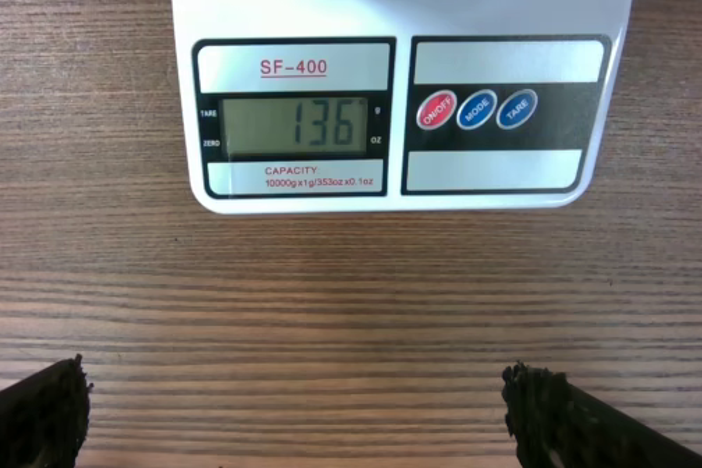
Determine whether the display at (273, 126) is narrower than 50 mm. (Y/N) Y.
How long is the display at (273, 126) in reality? Reply in plain English. It comes to about 50 mm.
